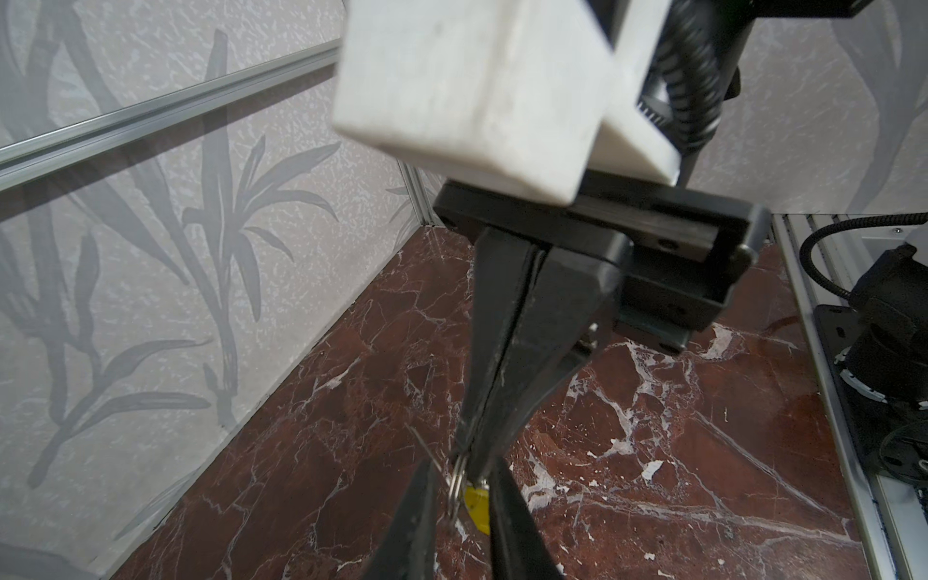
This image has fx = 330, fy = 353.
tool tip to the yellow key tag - 1.1 inches
